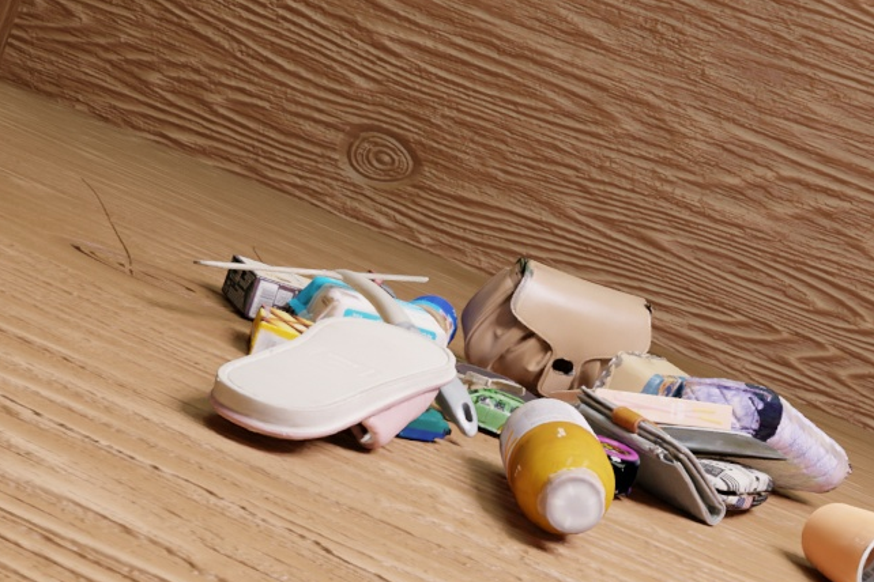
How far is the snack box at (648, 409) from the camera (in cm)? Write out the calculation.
Edges: (580, 390), (732, 410)
Physical span: about 14.6 cm
Span in the image = sqrt((732 - 580)^2 + (410 - 390)^2) = 153 px
Focal length: about 1250 px
Depth = focal length * physical span / span in the image = 1250 * 14.6 / 153 = 119.3 cm
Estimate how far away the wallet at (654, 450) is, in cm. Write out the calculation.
Edges: (578, 399), (725, 516)
Physical span: about 15.8 cm
Span in the image = sqrt((725 - 578)^2 + (516 - 399)^2) = 188 px
Depth = focal length * physical span / span in the image = 1250 * 15.8 / 188 = 105.1 cm
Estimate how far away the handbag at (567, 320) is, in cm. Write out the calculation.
Edges: (475, 292), (647, 352)
Physical span: about 19.9 cm
Span in the image = sqrt((647 - 475)^2 + (352 - 292)^2) = 182 px
Depth = focal length * physical span / span in the image = 1250 * 19.9 / 182 = 136.7 cm
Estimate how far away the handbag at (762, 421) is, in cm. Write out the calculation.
Edges: (689, 376), (827, 492)
Physical span: about 19.1 cm
Span in the image = sqrt((827 - 689)^2 + (492 - 376)^2) = 180 px
Depth = focal length * physical span / span in the image = 1250 * 19.1 / 180 = 132.6 cm
